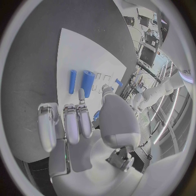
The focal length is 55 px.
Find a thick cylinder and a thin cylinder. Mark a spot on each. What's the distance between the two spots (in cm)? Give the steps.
Thick cylinder: at (88, 83), depth: about 13.7 cm
Thin cylinder: at (71, 81), depth: about 12.1 cm
Gap across the image: about 3.7 cm
Depth gap = 13.7 - 12.1 = 1.6 cm
Total distance = sqrt(gap across the image^2 + depth gap^2) = sqrt(3.7^2 + 1.6^2) = 4.0 cm
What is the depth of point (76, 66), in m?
0.12
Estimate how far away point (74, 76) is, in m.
0.12
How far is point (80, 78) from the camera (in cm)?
14.7
